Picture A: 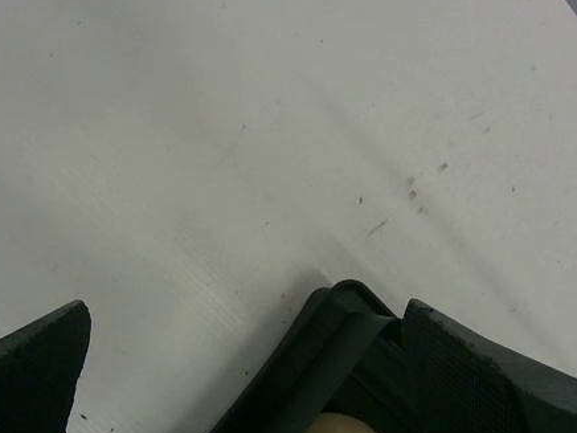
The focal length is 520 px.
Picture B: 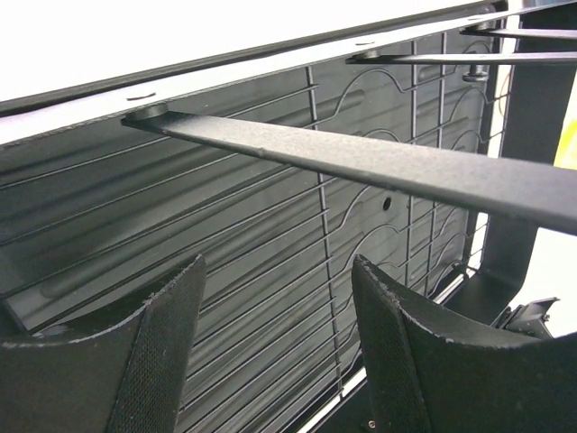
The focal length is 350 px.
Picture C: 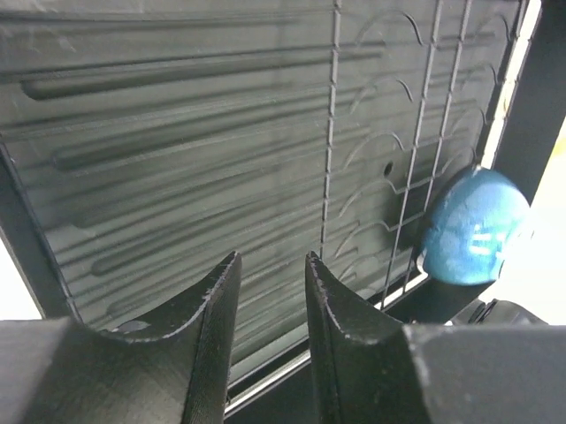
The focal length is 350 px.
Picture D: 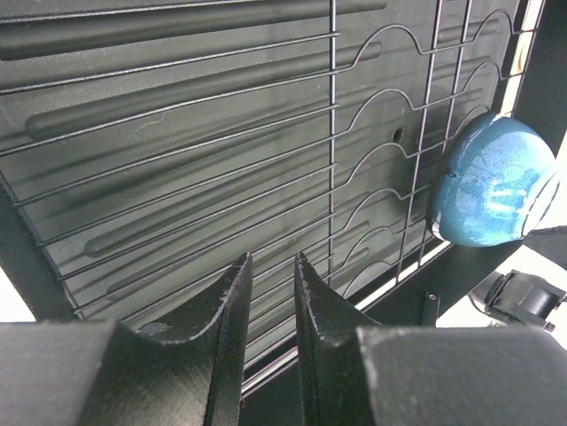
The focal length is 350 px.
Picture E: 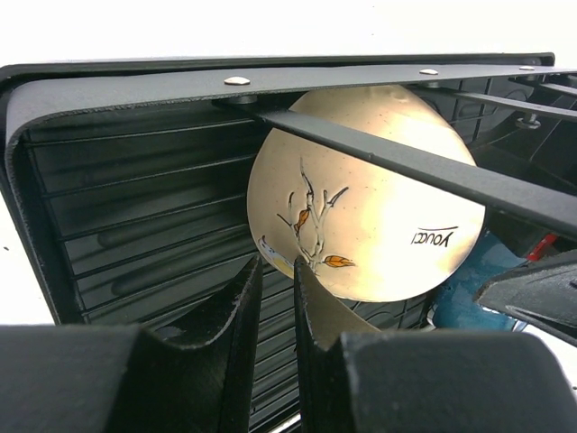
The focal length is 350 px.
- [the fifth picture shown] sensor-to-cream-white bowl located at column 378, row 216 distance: 14.1 cm.
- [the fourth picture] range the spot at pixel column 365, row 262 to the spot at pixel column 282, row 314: 10.1 cm.
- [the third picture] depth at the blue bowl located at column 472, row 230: 30.5 cm.
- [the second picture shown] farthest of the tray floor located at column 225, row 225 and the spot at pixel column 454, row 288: The spot at pixel column 454, row 288.
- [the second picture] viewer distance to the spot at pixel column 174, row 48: 17.4 cm.
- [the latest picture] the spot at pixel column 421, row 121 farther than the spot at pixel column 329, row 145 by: 3.7 cm.
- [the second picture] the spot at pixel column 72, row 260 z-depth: 15.7 cm.
